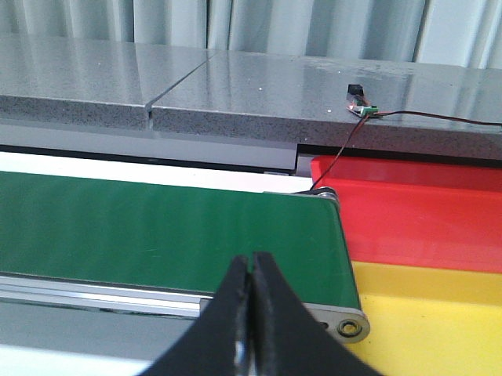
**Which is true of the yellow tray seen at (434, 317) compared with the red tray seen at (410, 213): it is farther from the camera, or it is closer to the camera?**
Closer.

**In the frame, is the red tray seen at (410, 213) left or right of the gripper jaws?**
Right.

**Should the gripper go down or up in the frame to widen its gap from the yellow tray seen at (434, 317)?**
Up.

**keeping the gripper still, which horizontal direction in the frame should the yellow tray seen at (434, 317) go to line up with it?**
Left.

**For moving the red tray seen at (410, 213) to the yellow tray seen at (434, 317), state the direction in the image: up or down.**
Down.

